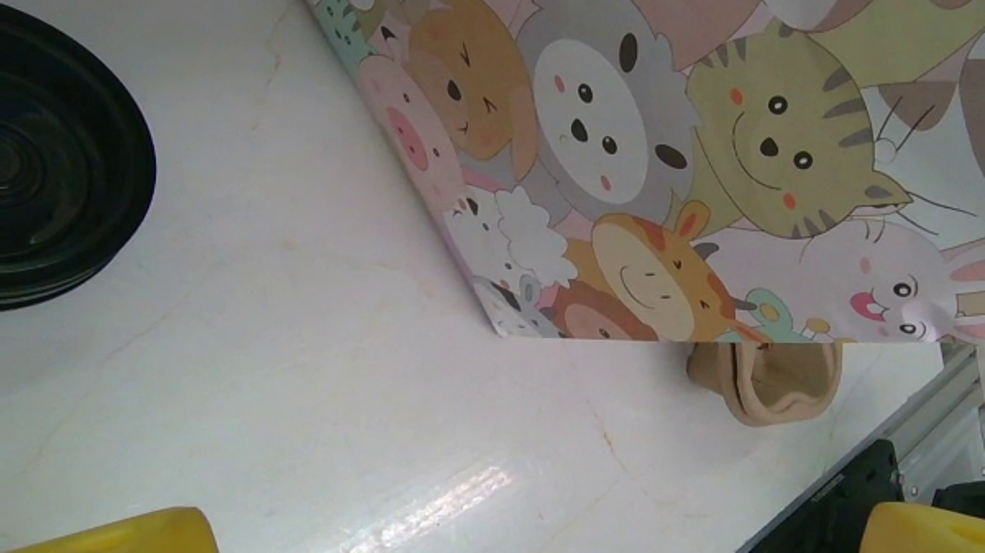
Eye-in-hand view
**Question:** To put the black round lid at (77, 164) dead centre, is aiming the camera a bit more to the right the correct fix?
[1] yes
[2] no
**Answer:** [2]

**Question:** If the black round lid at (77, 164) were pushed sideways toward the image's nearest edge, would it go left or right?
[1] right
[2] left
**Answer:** [2]

